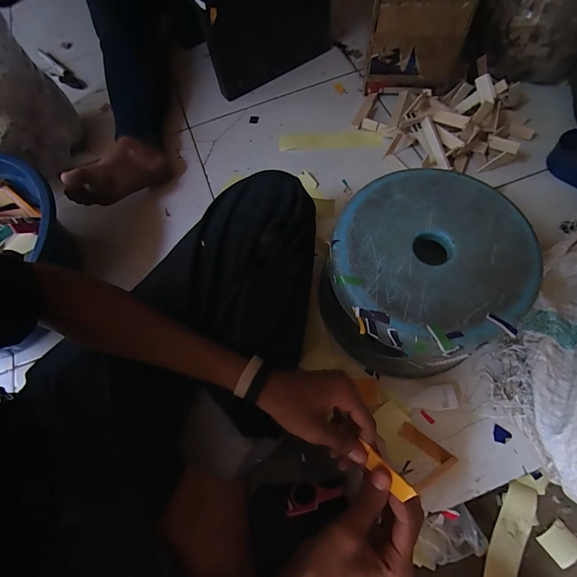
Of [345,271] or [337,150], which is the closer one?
[345,271]

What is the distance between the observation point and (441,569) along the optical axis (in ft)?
1.550

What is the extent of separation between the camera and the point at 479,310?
1.108 feet

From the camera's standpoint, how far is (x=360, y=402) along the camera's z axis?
334mm

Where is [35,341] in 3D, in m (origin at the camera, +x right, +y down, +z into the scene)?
(-0.409, 0.086, 0.523)

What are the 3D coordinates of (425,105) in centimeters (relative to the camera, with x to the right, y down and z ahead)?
(24.6, -33.0, 58.2)

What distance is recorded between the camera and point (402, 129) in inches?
23.43

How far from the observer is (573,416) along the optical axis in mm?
346

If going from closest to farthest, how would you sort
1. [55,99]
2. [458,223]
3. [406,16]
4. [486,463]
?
[458,223] < [486,463] < [406,16] < [55,99]

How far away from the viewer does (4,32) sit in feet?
1.761

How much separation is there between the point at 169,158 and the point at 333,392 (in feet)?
1.770

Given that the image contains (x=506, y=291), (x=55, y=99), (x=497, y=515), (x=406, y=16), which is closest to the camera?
(x=506, y=291)

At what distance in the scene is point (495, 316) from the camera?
0.330 m

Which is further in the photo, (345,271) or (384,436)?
(384,436)

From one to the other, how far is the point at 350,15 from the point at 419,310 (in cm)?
80.7

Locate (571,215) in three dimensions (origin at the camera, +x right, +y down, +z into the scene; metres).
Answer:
(0.471, -0.122, 0.537)

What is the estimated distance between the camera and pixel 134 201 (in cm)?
63.0

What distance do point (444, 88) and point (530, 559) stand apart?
0.803m

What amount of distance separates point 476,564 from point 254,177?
644mm

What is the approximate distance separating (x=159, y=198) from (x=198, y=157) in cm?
12.6

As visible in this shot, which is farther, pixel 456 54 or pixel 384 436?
pixel 456 54

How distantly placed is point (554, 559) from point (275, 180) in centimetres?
67.0

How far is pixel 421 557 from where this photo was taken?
47.1 centimetres
